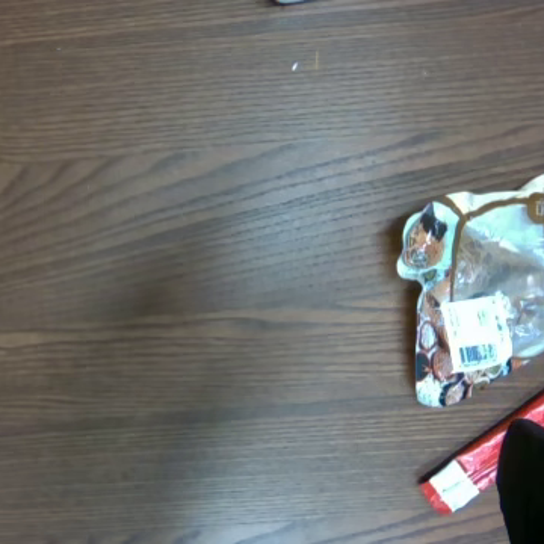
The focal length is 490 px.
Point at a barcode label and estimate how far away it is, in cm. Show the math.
Position in the image: (478, 333)
Edges: (472, 299), (484, 369)
Span in pixels = sqrt((484 - 472)^2 + (369 - 299)^2) = 71 px
Actual span: about 4.9 cm
Depth = focal length * actual span / span in pixels = 490 * 4.9 / 71 = 33.8 cm
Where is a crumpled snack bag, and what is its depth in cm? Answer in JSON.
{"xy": [534, 280], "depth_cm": 34.2}
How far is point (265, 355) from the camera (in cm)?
36.7
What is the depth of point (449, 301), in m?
0.342
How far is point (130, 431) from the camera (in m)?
0.369
